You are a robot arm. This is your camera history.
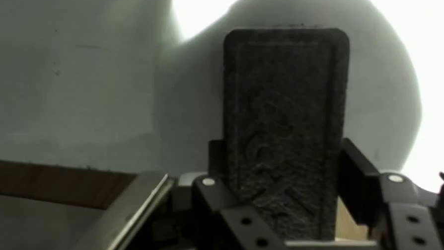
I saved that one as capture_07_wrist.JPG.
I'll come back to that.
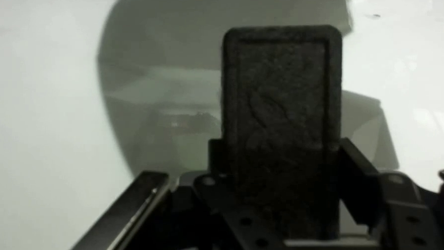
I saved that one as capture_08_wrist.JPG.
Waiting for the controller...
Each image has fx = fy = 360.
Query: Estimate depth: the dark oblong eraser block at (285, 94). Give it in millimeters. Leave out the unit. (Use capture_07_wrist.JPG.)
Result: 156
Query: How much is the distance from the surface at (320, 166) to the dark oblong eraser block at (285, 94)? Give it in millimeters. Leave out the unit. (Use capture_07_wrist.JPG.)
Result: 34
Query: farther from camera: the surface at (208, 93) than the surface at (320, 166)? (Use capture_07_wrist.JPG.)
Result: Yes
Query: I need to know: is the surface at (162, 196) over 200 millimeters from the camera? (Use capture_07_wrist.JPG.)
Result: No
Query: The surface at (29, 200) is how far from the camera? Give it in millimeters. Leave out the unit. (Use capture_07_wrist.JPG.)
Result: 424
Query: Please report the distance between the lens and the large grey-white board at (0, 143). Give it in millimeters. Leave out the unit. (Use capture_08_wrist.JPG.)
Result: 274
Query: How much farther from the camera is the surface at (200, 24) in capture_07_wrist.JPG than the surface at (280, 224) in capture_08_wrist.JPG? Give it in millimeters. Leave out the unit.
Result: 25
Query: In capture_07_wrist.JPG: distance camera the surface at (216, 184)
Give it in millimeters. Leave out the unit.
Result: 121
